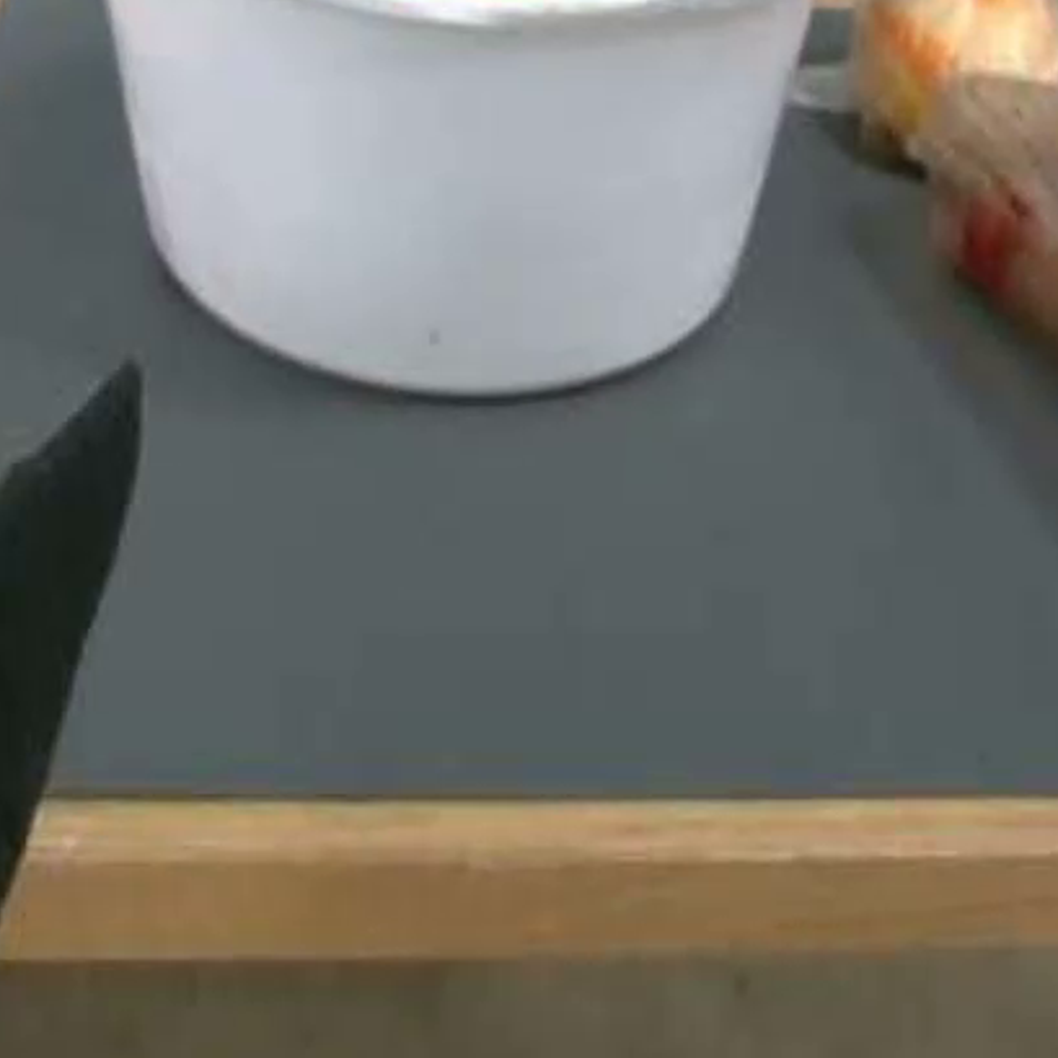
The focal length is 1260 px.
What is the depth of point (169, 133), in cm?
33.7
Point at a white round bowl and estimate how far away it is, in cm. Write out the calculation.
Location: (433, 187)
Edges: (114, 30), (780, 104)
Apparent span = √((780 - 114)² + (104 - 30)²) = 670 px
True span ≈ 18.1 cm
Depth = focal length × true span / apparent span = 1260 × 18.1 / 670 = 34.0 cm
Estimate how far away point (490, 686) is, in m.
0.28
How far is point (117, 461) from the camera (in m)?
0.12
